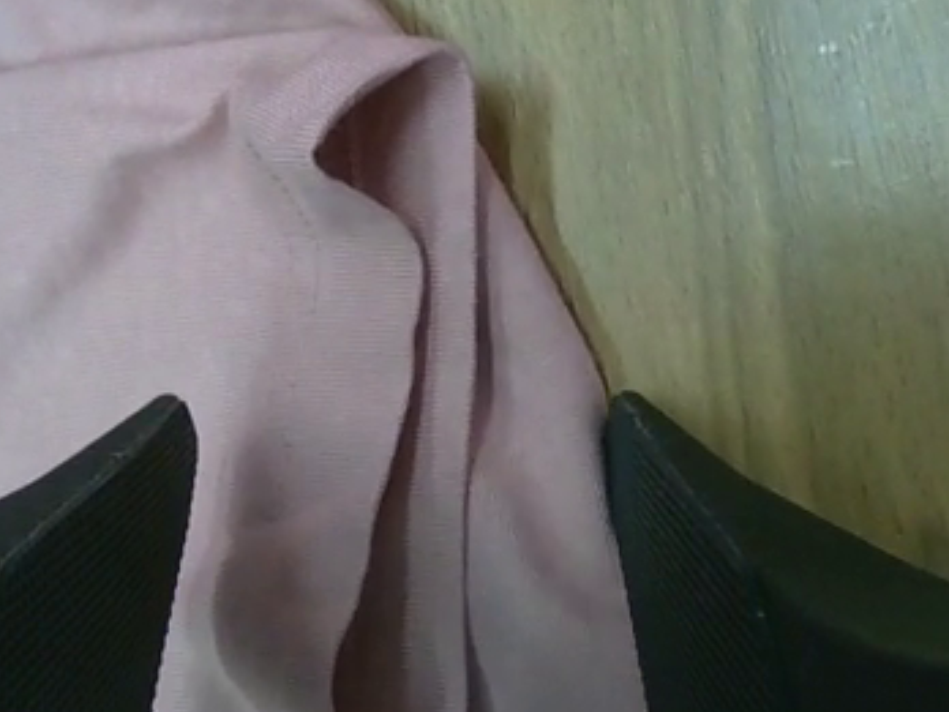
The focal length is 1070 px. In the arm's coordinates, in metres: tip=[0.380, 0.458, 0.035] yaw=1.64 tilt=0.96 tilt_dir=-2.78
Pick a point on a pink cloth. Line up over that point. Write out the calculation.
Pink cloth: pixel (64, 137)
Spot straight below the gripper: (415, 415)
Gap right in the picture ~ -0.057 m
Gap up in the picture ~ 0.044 m
Picture right, in the arm's axes = (cos(yaw), sin(yaw)) = (cos(1.64), sin(1.64)) = (-0.069, 0.998)
Picture up, in the arm's axes = (-sin(yaw), cos(yaw)) = (-0.998, -0.069)
Move = gap right * picture right + gap up * picture up = -0.057 * (-0.069, 0.998) + 0.044 * (-0.998, -0.069) = (-0.040, -0.060) m
Target = tip + move = (0.380, 0.458) + (-0.040, -0.060) = (0.340, 0.398) m
Length of the move = sqrt((-0.040)**2 + (-0.060)**2) = 0.072 m
Lined up before the move (within 0.02 m)? 0.072 >= 0.02, so no
